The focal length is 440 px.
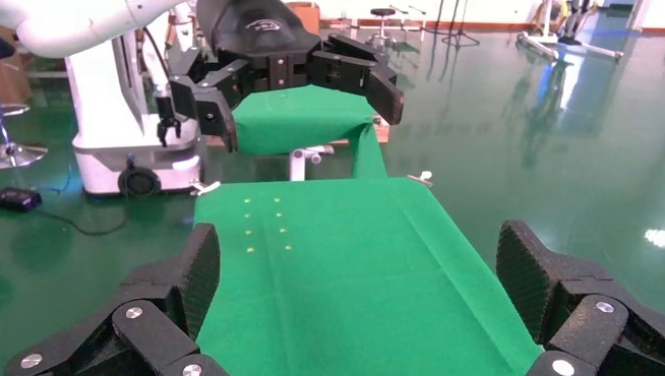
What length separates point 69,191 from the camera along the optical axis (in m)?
1.991

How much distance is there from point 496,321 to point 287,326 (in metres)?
0.333

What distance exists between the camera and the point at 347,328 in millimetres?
682

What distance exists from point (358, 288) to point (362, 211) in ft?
0.792

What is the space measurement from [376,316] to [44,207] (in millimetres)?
1753

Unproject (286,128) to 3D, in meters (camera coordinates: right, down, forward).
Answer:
(-0.142, -0.182, 1.375)

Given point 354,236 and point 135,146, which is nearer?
point 354,236

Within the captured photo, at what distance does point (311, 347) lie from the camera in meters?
0.649

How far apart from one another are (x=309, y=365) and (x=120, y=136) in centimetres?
145.1

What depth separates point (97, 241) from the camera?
1.681 metres

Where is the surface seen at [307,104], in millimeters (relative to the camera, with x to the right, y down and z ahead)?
(-81, -272, 1459)

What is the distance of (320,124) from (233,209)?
528 mm

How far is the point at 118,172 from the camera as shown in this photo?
182.2 cm

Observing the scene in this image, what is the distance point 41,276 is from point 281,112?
101.7 cm

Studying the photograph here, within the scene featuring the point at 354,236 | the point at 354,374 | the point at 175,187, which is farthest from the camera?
the point at 175,187

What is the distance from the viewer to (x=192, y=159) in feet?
6.098

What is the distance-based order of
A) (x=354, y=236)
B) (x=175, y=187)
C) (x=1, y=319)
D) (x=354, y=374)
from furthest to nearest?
1. (x=175, y=187)
2. (x=1, y=319)
3. (x=354, y=236)
4. (x=354, y=374)

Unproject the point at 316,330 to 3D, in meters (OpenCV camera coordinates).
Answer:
(-0.025, 0.222, 0.677)

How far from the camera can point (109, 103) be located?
1.674 m

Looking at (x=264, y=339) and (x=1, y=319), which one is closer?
(x=264, y=339)

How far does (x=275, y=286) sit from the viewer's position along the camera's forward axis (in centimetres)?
75.6

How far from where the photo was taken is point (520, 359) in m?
0.637

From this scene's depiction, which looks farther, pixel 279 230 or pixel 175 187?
pixel 175 187
